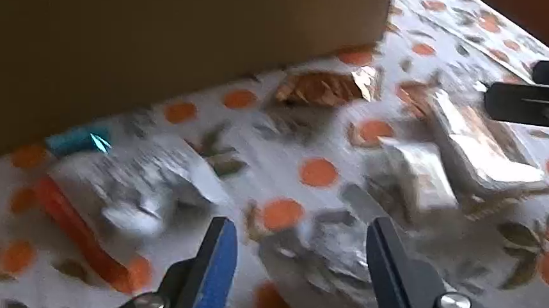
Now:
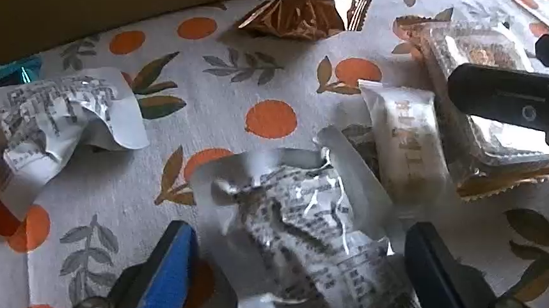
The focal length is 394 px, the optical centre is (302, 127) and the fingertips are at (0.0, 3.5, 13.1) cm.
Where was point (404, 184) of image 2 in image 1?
[426, 212]
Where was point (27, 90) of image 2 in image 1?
[110, 157]
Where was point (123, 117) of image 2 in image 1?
[202, 178]
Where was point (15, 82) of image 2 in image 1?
[92, 149]
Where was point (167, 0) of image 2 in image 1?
[211, 74]
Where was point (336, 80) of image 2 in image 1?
[361, 139]
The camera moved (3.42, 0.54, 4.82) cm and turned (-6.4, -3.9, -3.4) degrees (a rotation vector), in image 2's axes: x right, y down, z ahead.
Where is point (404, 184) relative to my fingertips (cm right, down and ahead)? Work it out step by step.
Match in image 1: (426, 212)
Lens distortion: too large to triangulate
Depth by eye ≈ 12.8 cm
Right of the camera = (x − centre x) × depth ÷ focal length = (404 − 302) × 12.8 ÷ 394 = 3.3 cm
Down from the camera = (y − centre y) × depth ÷ focal length = (184 − 127) × 12.8 ÷ 394 = 1.9 cm
Offset = (right, down, depth) − fingertips = (3.3, 1.9, 12.8) − (0.0, 3.5, 13.1) = (3.3, -1.6, -0.3) cm
Is that point where the fingertips would close? maybe
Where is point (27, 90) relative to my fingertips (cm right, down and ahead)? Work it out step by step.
Match in image 1: (110, 157)
Lens distortion: too large to triangulate
Depth by eye ≈ 13.5 cm
Right of the camera ≈ -11.5 cm
Down from the camera ≈ -1.5 cm
Offset = (right, down, depth) − fingertips = (-11.5, -1.5, 13.5) − (0.0, 3.5, 13.1) = (-11.5, -5.0, 0.4) cm
Is that point where the fingertips would close? no
